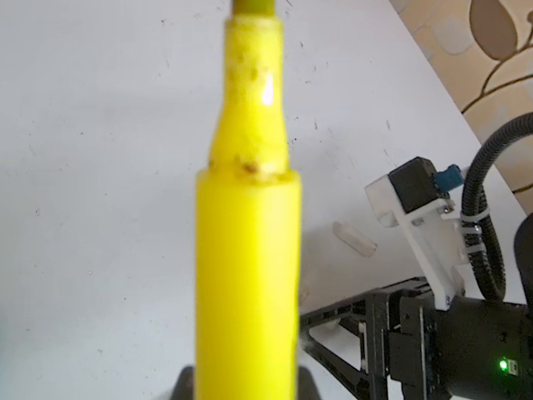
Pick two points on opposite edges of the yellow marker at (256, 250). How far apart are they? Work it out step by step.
Actual size ~ 1.4 cm
Edges: (196, 250), (299, 250)
Apparent size = 299 - 196 = 103 px
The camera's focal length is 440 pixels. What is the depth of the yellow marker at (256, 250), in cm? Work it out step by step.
Distance = focal length * actual size / apparent size = 440 * 1.4 / 103 = 6.0 cm
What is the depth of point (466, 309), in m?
0.271
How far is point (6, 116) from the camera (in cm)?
33.0
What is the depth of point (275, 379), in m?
0.060
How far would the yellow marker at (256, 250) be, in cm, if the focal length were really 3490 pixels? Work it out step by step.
Distance = focal length * actual size / apparent size = 3490 * 1.4 / 103 = 47.4 cm
